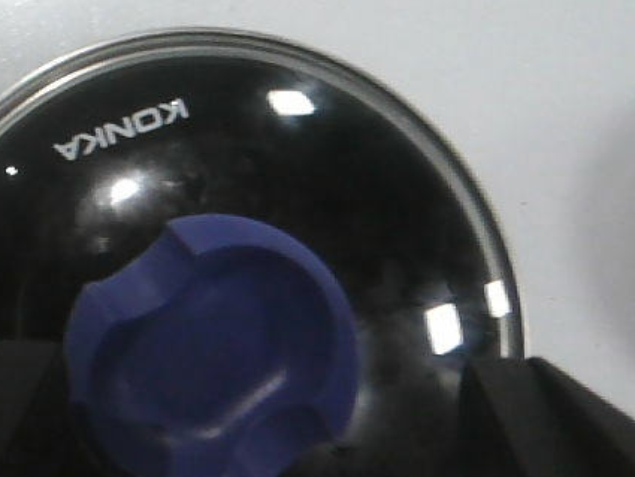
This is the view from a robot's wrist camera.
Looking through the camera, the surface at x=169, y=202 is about 19.3 centimeters away.
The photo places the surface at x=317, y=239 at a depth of 19.7 centimeters.
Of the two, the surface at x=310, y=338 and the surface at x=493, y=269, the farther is the surface at x=493, y=269.
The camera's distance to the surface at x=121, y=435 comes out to 14.3 centimeters.
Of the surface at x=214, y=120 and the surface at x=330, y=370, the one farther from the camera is the surface at x=214, y=120.
